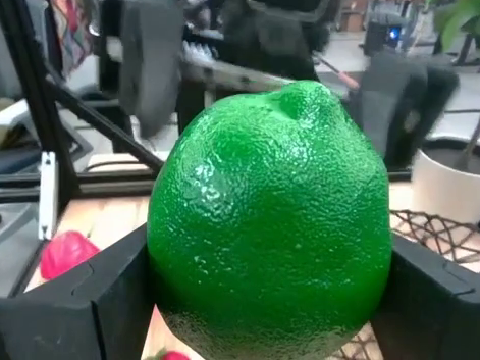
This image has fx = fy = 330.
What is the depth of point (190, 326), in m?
0.081
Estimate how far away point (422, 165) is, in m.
0.516
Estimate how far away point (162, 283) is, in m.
0.083
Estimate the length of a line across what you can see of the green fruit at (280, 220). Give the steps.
Real size: about 5.9 cm
Edges: (148, 220), (388, 220)
Apparent size = 388 - 148 = 240 px
